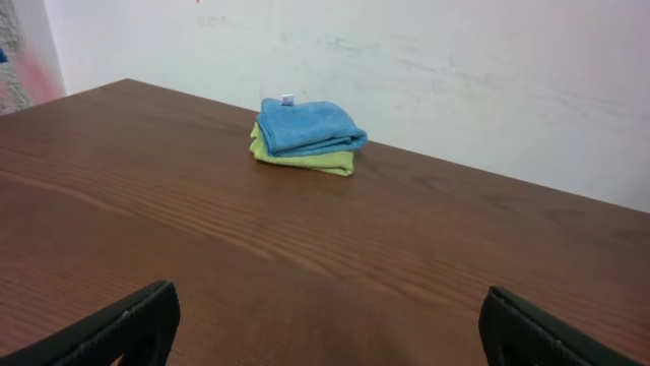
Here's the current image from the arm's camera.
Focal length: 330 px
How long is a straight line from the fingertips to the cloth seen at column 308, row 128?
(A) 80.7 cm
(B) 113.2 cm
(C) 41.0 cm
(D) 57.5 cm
(C) 41.0 cm
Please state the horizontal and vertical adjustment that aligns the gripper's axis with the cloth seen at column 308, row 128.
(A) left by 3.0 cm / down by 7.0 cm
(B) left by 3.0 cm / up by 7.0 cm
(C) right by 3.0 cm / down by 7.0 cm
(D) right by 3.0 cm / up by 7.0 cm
(A) left by 3.0 cm / down by 7.0 cm
